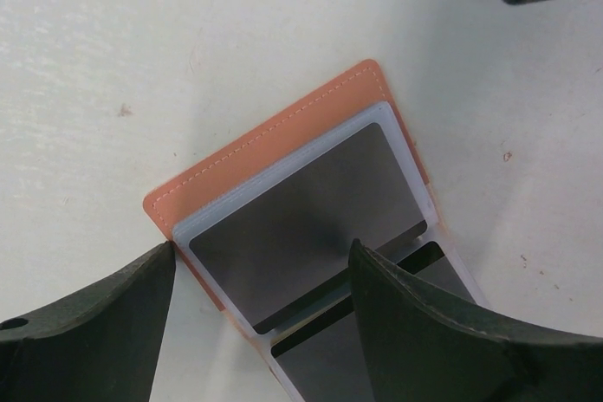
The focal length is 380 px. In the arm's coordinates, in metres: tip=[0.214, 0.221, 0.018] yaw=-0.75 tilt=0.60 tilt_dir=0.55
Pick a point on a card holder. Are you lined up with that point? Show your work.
Card holder: pixel (314, 185)
Spot straight below the gripper: (260, 250)
Offset right in the picture ≈ 0.020 m
Offset up in the picture ≈ 0.027 m
Picture right, in the arm's axes = (cos(yaw), sin(yaw)) = (cos(-0.75), sin(-0.75)) = (0.732, -0.682)
Picture up, in the arm's axes = (-sin(yaw), cos(yaw)) = (0.682, 0.732)
Move = offset right × picture right + offset up × picture up = 0.020 × (0.732, -0.682) + 0.027 × (0.682, 0.732) = (0.033, 0.006) m
Goal = tip + move = (0.214, 0.221) + (0.033, 0.006) = (0.247, 0.227) m
Length of the move = √(0.033² + 0.006²) = 0.034 m
Lined up (within 0.02 m)? 0.034 ≥ 0.02, so no
